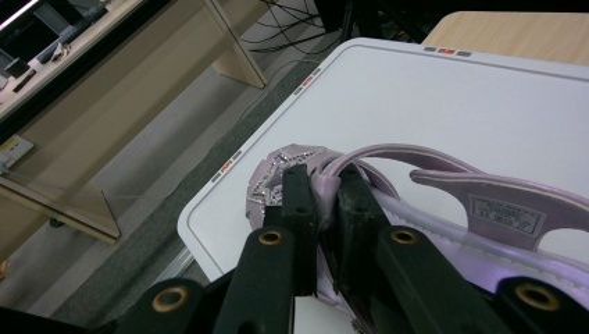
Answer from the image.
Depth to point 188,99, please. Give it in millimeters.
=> about 2347 millimeters
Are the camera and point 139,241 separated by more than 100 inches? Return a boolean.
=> false
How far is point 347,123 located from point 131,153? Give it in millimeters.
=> about 2383 millimeters
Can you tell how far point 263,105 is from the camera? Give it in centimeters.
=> about 189 centimeters
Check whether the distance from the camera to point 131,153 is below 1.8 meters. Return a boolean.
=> false
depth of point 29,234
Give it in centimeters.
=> about 156 centimeters
